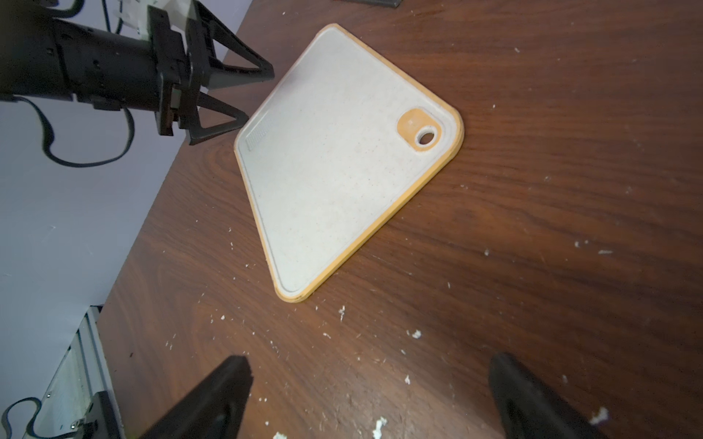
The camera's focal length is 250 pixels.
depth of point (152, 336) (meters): 0.319
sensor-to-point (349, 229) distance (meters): 0.200
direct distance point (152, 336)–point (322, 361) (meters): 0.283
